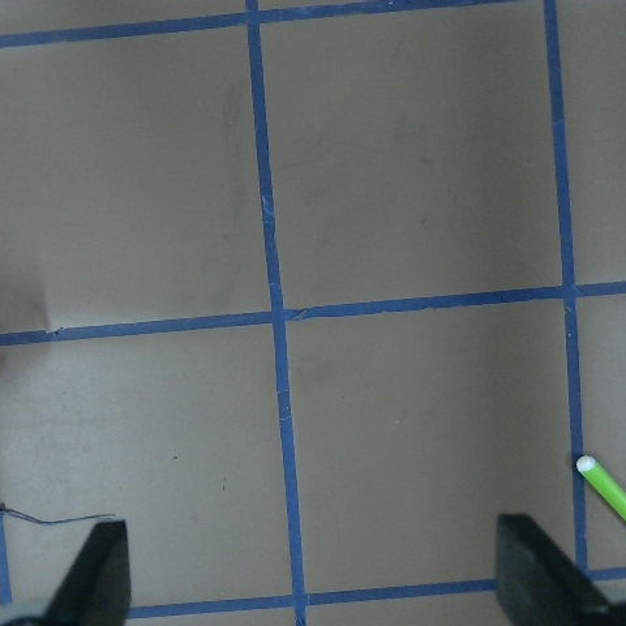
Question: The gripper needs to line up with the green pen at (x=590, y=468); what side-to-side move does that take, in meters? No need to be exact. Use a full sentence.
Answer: To line the gripper up with the green pen at (x=590, y=468), it needs to move 0.25 meters right.

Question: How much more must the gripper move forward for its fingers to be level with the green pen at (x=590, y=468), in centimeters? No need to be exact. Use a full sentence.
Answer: The forward offset of the green pen at (x=590, y=468) from the gripper's fingertips along the tool axis is 32 centimeters.

